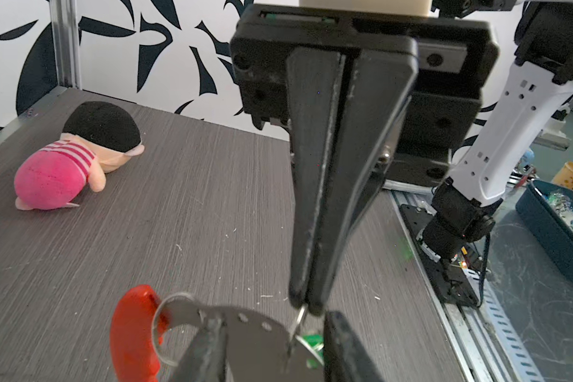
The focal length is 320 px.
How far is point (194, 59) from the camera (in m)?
0.720
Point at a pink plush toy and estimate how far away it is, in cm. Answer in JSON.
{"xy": [97, 143], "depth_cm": 47.1}
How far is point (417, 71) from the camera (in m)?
0.105
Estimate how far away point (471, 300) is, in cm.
51.0
